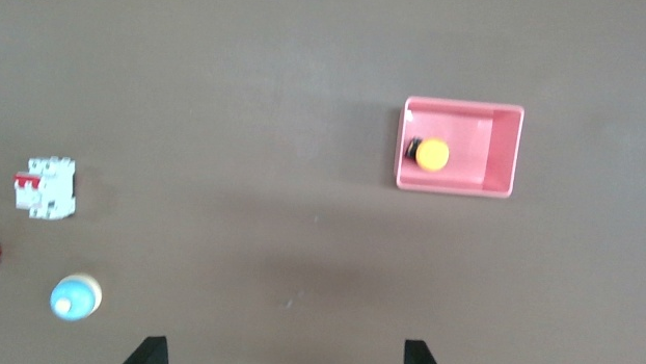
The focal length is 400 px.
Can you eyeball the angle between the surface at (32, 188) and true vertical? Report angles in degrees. Roughly 73 deg.
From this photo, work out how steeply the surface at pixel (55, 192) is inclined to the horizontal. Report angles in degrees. Roughly 83 deg.
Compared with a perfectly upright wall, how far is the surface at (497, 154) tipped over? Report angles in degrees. Roughly 4 deg.
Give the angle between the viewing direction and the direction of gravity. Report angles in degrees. Roughly 6 deg.
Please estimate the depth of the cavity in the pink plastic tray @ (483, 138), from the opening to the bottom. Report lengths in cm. Roughly 6.7 centimetres.
